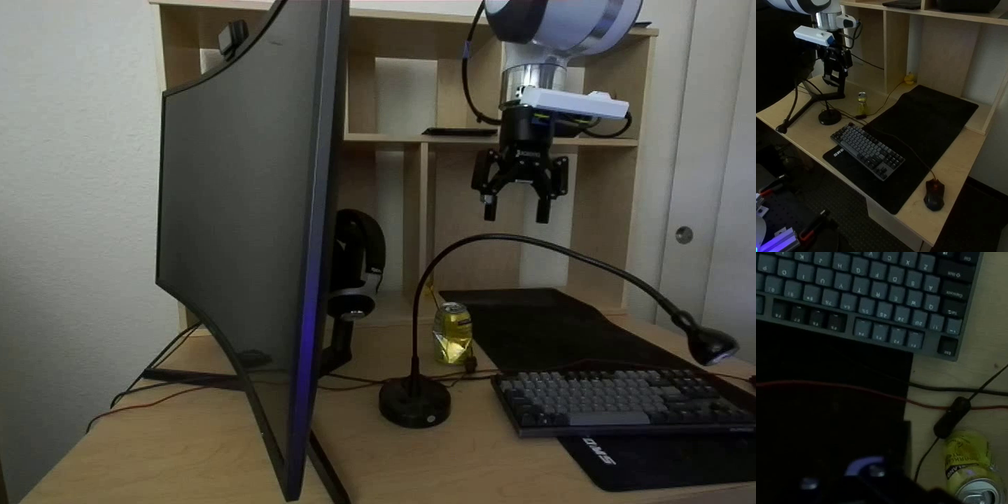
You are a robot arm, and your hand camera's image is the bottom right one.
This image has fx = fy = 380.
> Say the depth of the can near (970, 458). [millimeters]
Its depth is about 405 mm.
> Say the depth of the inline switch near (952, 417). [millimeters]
Its depth is about 458 mm.
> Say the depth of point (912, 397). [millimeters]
Its depth is about 477 mm.
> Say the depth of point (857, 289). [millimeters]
Its depth is about 411 mm.
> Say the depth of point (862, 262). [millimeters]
Its depth is about 406 mm.
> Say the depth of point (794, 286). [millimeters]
Its depth is about 415 mm.
